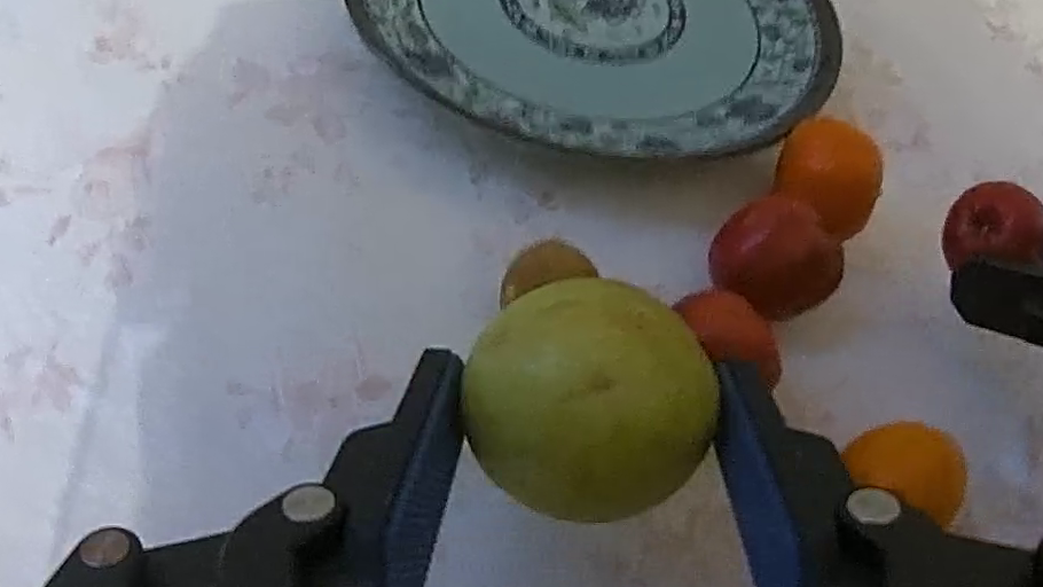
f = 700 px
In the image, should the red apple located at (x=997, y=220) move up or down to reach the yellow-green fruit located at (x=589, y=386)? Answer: down
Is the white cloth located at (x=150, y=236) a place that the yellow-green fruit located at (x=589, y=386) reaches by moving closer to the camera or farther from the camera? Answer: farther
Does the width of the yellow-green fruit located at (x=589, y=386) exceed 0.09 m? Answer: no
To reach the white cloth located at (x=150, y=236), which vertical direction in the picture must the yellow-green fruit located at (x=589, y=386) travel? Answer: up
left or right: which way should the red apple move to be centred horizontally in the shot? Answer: left
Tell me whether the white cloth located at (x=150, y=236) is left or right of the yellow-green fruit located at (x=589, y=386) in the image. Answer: left
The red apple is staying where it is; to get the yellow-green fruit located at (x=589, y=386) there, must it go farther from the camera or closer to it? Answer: farther
